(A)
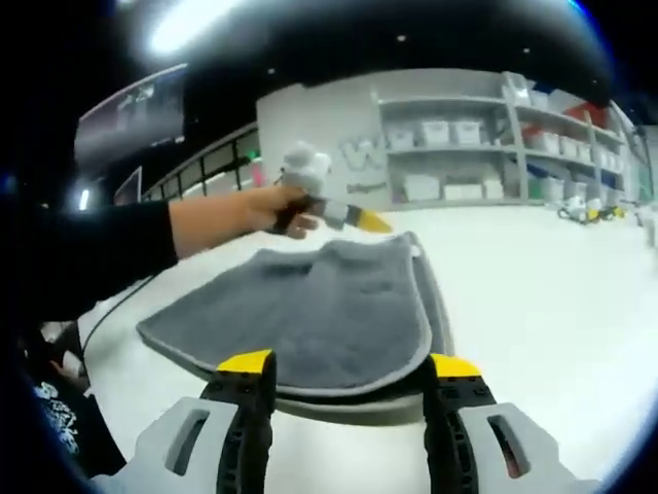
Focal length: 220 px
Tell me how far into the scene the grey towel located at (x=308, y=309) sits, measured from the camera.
It's roughly 0.22m from the lens.

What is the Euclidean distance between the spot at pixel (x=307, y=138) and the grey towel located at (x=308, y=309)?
Somewhere around 2.88m.

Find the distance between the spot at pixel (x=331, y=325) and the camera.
It's about 0.18m away.

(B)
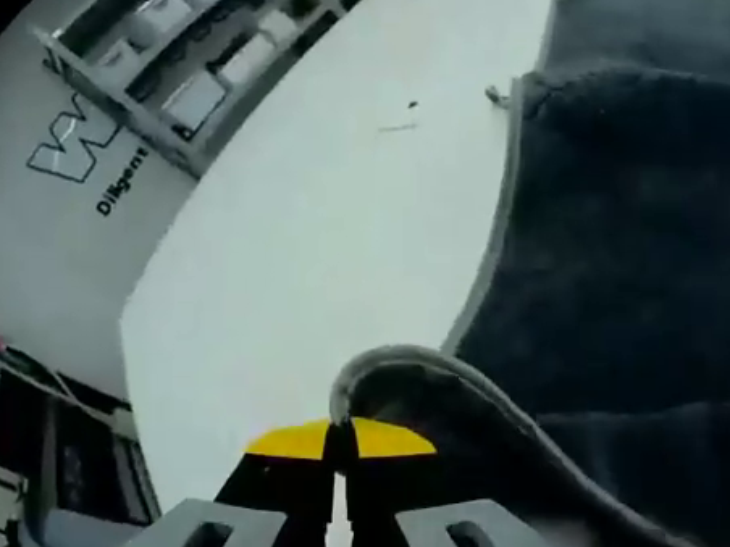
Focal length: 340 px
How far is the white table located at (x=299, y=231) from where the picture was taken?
About 0.32m.

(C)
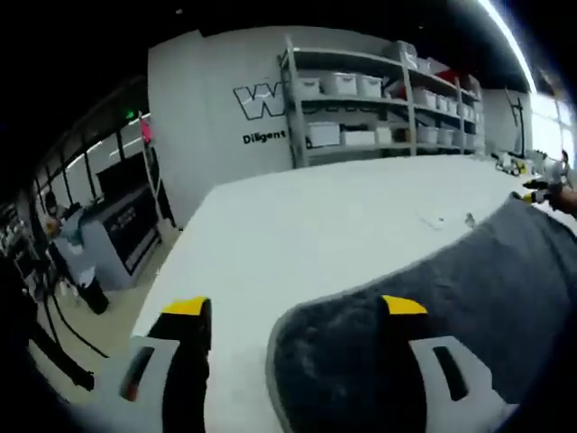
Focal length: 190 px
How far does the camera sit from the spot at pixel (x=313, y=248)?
About 0.26m.

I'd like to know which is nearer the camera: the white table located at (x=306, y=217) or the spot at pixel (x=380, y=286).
The spot at pixel (x=380, y=286) is nearer.

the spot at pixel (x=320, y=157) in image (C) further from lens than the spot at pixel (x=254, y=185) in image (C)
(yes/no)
Yes.

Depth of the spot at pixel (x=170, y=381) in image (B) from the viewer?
Somewhere near 0.34m.

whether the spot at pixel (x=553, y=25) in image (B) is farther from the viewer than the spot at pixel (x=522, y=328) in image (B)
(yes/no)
Yes.

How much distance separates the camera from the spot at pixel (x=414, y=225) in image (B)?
0.23m, roughly.

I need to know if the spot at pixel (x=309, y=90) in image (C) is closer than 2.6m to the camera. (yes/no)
Yes.

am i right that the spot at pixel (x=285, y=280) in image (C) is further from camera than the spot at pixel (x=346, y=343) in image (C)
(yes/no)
Yes.

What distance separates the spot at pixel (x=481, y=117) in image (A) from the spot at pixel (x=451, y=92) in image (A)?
Estimated: 0.52m.

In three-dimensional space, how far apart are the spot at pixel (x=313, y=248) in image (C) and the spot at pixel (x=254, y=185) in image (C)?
Approximately 0.42m.

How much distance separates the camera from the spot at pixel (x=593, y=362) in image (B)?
It's 0.12m away.

